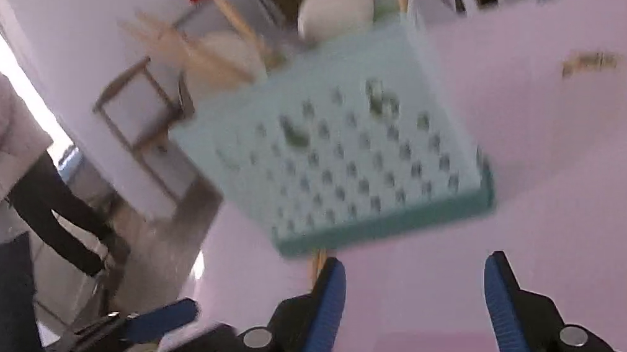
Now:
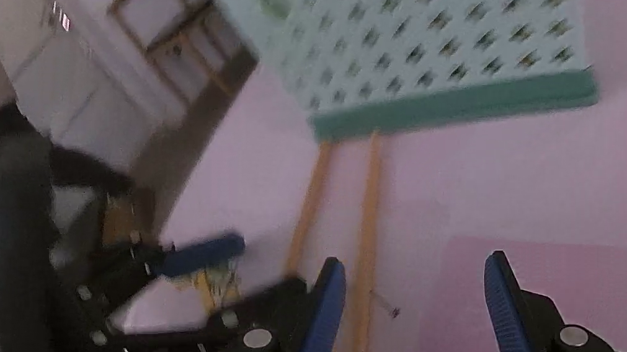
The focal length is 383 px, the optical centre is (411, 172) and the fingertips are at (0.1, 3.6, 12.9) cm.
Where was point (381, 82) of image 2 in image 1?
[320, 214]
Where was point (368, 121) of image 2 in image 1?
[316, 241]
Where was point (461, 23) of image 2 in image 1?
[369, 168]
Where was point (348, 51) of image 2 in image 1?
[290, 193]
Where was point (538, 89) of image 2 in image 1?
[442, 209]
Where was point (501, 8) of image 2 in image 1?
[396, 154]
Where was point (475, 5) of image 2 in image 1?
[376, 154]
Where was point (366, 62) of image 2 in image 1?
[306, 201]
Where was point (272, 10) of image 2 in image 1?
[228, 166]
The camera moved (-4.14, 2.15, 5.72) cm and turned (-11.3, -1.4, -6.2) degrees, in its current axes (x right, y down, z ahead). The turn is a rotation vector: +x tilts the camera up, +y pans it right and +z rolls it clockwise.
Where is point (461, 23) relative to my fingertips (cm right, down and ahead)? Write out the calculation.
In image 1: (369, 168)
Lens distortion: small
Corrected for the turn = (369, 168) rotated by (11.3, 1.4, 6.2) degrees = (382, 87)
Shift in x = 382 − 461 = -79 px
Pixels from centre = 382 − 411 = -29 px
Depth = (focal length × move right − pixels from centre × move ahead) / shift = (383 × (-4.14) − (-29) × 5.72) / (-79) = (-1585.62 − (-165.88)) / (-79) = -1419.74 / (-79) = 18.0 cm
Right of the camera ≈ 2.5 cm
Down from the camera ≈ -7.4 cm
Offset = (right, down, depth) − fingertips = (2.5, -7.4, 18.0) − (0.1, 3.6, 12.9) = (2.4, -11.0, 5.1) cm
Would the fingertips close on that exact spot? no
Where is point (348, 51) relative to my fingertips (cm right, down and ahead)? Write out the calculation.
In image 1: (290, 193)
Lens distortion: too large to triangulate
Depth by eye ≈ 19.7 cm
Right of the camera ≈ -3.4 cm
Down from the camera ≈ -6.5 cm
Offset = (right, down, depth) − fingertips = (-3.4, -6.5, 19.7) − (0.1, 3.6, 12.9) = (-3.5, -10.1, 6.8) cm
Would the fingertips close on that exact spot? no
